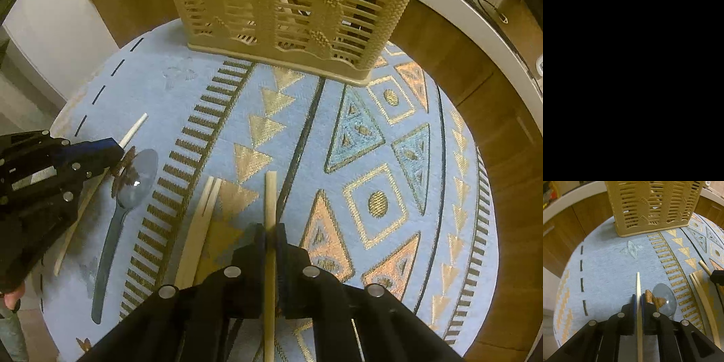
> Compare the depth of the pale chopstick near x=638, y=283 and the spot at pixel x=626, y=258. Which is farther?
Options: the spot at pixel x=626, y=258 | the pale chopstick near x=638, y=283
the spot at pixel x=626, y=258
> From where this photo was taken, how far away is the beige slotted utensil basket near x=653, y=203?
Options: 123 mm | 520 mm | 252 mm | 59 mm
123 mm
> Depth of the blue patterned cloth near x=603, y=268 from the viewer?
Options: 286 mm | 84 mm | 528 mm | 155 mm
155 mm
> Let me know the depth of the spot at pixel x=631, y=271.
Options: 55 mm | 148 mm | 90 mm
148 mm
> the depth at the spot at pixel x=642, y=195?
Options: 205 mm | 105 mm | 54 mm
105 mm
> Quick one: depth of the spot at pixel x=674, y=233?
Options: 178 mm | 104 mm | 304 mm
178 mm
> Distance of the spot at pixel x=595, y=228 from the lens?
Options: 352 mm | 170 mm | 244 mm
352 mm
